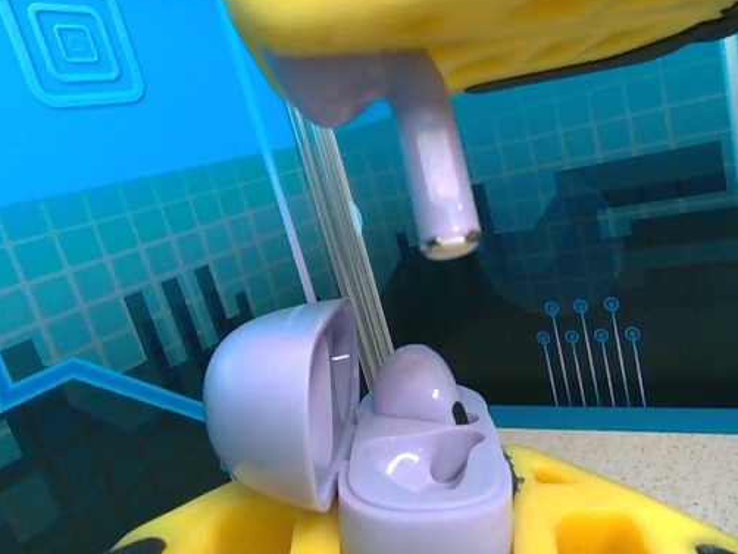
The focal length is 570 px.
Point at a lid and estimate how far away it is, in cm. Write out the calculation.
Pixel: (281, 378)
Opposite edges: (282, 310), (282, 500)
Size in the image = 500 - 310 = 190 px
Physical size ≈ 2.1 cm
Distance = focal length × physical size / size in the image = 570 × 2.1 / 190 = 6.3 cm
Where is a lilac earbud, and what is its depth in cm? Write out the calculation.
Pixel: (415, 385)
Opposite edges: (376, 378), (457, 387)
Size in the image = √((457 - 376)² + (387 - 378)²) = 81 px
Physical size ≈ 1.1 cm
Distance = focal length × physical size / size in the image = 570 × 1.1 / 81 = 7.7 cm
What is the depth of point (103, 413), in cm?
51.7
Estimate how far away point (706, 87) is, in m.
0.560
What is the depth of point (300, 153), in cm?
76.9
